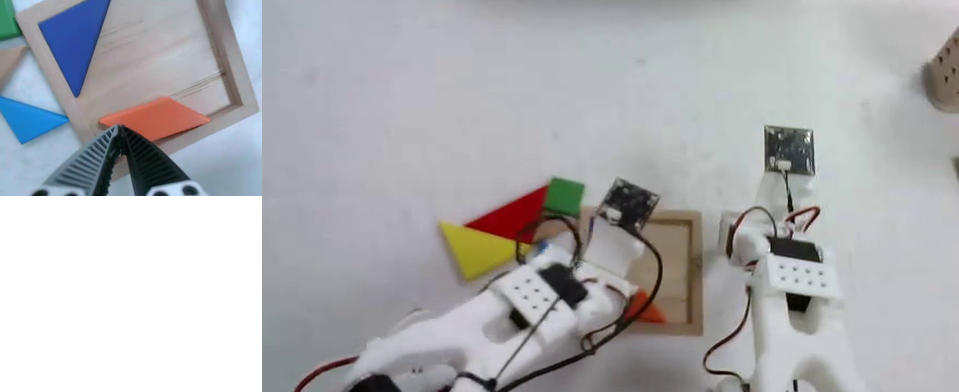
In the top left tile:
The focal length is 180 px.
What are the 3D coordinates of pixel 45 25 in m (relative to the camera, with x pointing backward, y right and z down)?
(-0.109, -0.050, -0.043)

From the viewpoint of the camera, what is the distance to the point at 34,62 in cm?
11.9

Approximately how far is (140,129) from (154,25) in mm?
68

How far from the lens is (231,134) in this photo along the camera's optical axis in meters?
0.133

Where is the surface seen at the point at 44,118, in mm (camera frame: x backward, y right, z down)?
(-117, -55, 13)

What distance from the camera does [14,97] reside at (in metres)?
0.123

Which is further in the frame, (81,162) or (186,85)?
(186,85)

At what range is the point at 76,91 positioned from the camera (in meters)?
0.117

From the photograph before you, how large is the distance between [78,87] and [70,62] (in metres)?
0.016

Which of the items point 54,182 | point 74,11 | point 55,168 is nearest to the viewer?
point 54,182

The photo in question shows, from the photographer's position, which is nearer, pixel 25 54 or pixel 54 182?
pixel 54 182

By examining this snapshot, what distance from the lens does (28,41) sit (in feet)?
0.365

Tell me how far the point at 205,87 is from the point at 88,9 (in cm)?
8.9

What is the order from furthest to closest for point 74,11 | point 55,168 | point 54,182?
point 55,168 > point 74,11 > point 54,182

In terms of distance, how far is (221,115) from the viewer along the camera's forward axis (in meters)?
0.125

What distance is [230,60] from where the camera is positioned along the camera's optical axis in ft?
0.395

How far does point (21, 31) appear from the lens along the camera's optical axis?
113 mm

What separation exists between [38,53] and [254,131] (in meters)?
0.155

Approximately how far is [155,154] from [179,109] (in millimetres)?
42

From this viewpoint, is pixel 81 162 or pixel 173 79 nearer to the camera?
pixel 81 162

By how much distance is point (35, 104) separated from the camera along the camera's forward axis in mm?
124

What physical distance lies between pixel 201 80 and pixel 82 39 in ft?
0.267

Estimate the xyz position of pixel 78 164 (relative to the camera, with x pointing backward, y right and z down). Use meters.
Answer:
(-0.088, -0.025, 0.032)
